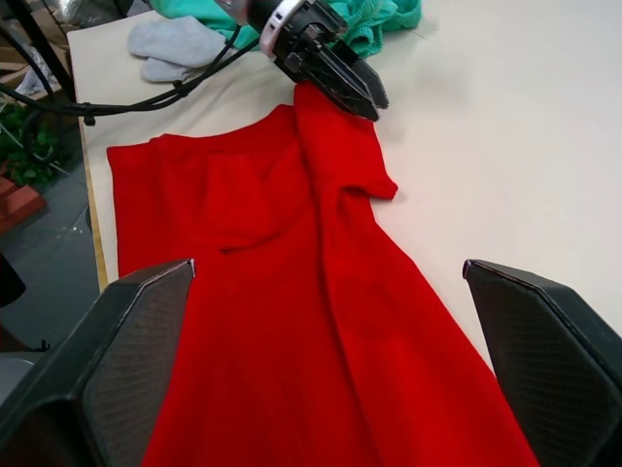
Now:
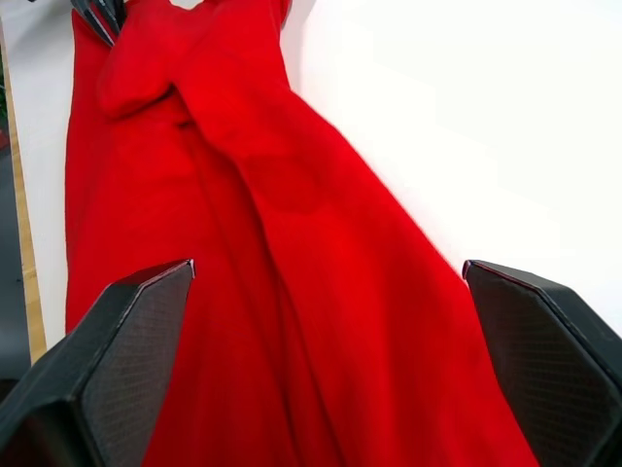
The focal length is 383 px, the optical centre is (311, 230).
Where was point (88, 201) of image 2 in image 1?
hidden
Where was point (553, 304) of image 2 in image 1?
on the gripper
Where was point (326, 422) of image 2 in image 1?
out of view
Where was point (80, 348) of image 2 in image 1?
on the gripper
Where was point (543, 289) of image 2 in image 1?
on the gripper
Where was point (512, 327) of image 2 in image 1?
on the gripper
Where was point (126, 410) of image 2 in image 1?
on the gripper
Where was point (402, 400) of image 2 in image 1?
out of view
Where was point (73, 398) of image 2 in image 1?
on the gripper
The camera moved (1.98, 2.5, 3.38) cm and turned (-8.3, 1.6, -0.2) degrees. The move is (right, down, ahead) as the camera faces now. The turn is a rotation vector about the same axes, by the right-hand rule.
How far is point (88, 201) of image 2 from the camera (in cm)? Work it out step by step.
Match in image 1: hidden, so can't triangulate
Depth by eye ≈ 17.8 cm
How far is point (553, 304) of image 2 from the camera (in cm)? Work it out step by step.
Match in image 1: it moves with the camera, so can't triangulate
Depth by eye ≈ 6.8 cm
